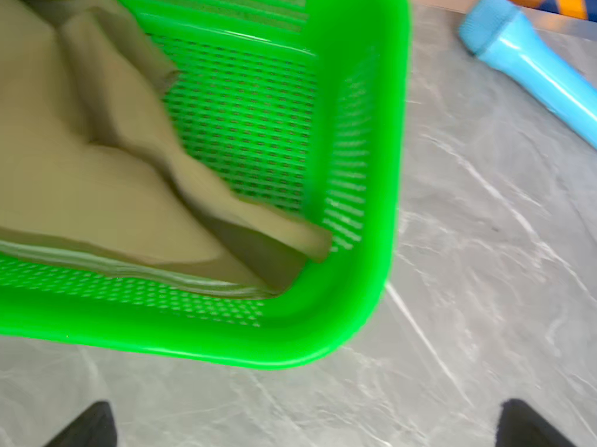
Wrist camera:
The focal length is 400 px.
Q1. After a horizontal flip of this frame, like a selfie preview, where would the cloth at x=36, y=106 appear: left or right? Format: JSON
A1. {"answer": "right"}

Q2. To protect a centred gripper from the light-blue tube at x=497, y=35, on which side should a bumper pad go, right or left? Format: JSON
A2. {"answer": "right"}

